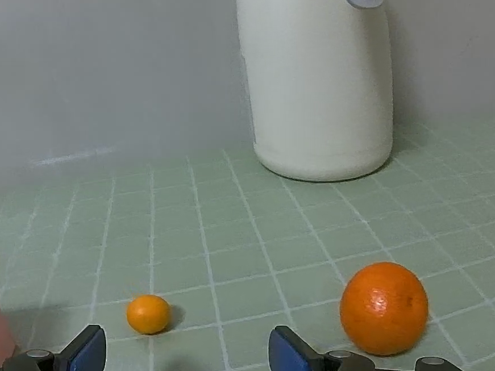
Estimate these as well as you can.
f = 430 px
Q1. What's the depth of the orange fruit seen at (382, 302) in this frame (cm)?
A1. around 16.8cm

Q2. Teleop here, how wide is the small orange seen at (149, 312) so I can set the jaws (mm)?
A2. around 23mm

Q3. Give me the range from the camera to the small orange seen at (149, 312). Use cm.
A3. around 21.7cm

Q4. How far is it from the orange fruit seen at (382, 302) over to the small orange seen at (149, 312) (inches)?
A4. around 4.6in

